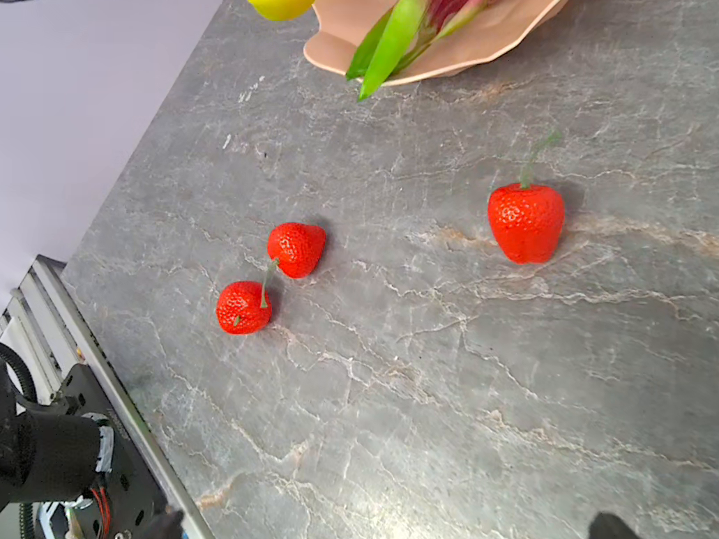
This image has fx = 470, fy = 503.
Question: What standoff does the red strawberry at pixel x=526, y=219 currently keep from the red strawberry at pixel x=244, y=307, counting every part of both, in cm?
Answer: 17 centimetres.

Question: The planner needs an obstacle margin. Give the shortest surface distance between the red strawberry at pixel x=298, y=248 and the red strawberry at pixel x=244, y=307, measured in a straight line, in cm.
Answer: 2 centimetres.

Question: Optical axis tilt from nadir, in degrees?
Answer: 40°.

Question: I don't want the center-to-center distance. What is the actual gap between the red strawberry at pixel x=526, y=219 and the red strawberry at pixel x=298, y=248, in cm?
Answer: 13 centimetres.

